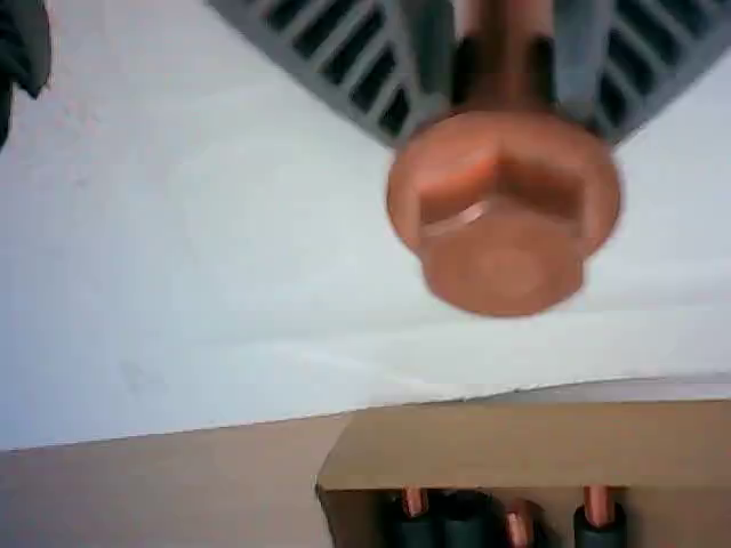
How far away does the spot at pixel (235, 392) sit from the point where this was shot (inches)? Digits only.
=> 10
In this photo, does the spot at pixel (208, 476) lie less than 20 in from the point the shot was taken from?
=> yes
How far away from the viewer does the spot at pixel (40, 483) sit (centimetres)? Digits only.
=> 24
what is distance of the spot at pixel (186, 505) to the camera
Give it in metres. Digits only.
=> 0.25
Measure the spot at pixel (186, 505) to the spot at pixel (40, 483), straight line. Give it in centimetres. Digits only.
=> 7
